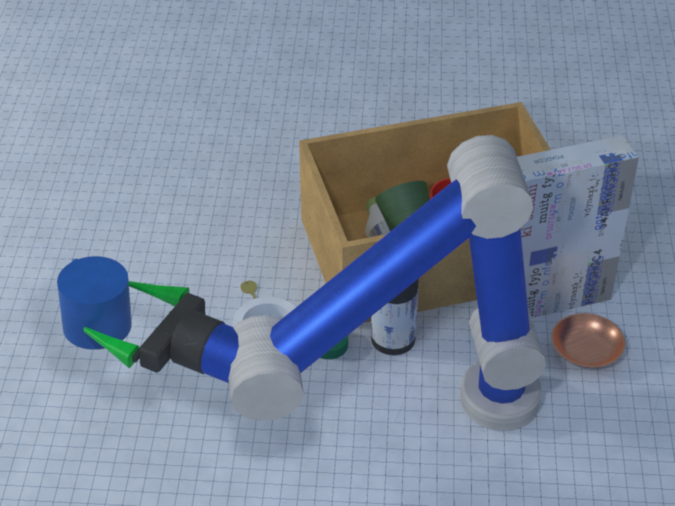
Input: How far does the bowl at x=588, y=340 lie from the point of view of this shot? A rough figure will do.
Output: I'd estimate 7 ft.
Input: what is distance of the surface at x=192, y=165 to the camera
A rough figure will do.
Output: Estimated at 8 ft.
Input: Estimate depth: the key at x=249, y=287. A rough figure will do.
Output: Its depth is about 7 ft.
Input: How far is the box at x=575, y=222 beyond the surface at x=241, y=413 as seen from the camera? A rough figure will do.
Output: The box at x=575, y=222 is farther by 1 ft.
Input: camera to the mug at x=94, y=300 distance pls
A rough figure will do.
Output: 6 ft or so.
